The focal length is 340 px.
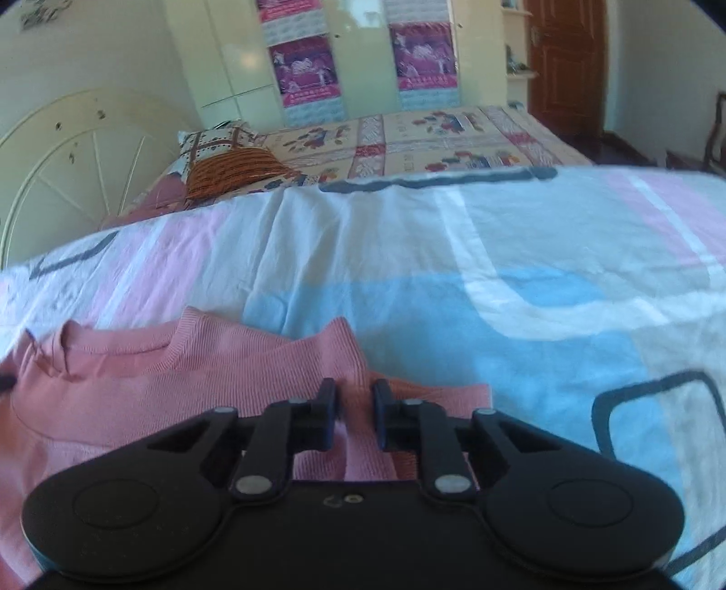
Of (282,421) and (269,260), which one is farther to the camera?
(269,260)

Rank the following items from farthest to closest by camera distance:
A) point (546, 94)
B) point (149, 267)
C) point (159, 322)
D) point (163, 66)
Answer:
point (546, 94)
point (163, 66)
point (149, 267)
point (159, 322)

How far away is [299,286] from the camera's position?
0.758ft

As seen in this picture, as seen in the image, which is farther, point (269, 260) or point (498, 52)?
point (498, 52)

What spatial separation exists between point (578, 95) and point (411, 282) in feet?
10.24

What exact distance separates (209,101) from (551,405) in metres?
2.46

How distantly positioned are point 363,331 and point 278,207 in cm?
17.9

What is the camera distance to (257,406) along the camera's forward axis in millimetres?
150

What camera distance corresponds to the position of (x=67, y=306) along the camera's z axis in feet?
0.95

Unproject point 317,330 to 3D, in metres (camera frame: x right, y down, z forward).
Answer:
(-0.023, 0.012, 0.202)

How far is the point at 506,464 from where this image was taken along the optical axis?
61mm

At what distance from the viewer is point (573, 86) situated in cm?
192.7

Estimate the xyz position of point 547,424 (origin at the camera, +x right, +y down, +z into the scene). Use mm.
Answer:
(91, 54, 136)

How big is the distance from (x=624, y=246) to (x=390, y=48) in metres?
2.07

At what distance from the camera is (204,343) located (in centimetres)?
20.4

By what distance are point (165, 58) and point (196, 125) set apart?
0.55 metres

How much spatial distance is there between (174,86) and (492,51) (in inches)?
78.89

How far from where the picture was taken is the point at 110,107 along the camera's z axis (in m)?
1.05

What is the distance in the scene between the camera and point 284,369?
0.16 meters

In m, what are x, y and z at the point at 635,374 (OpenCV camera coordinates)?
(0.153, 0.035, 0.136)

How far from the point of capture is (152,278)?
28.2 cm

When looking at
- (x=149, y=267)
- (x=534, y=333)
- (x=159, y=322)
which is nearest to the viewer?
(x=534, y=333)

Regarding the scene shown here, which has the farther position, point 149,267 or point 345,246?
point 149,267
